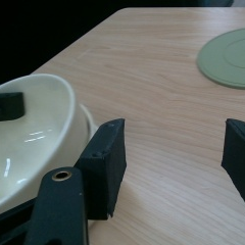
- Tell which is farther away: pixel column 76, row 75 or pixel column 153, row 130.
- Pixel column 76, row 75
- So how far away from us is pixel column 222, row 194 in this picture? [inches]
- 7.3 inches
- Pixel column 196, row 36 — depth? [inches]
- 15.3 inches
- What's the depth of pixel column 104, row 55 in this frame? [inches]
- 17.6 inches
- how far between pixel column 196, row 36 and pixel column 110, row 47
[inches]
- 6.9 inches
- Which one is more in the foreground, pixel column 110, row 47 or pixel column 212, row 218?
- Pixel column 212, row 218
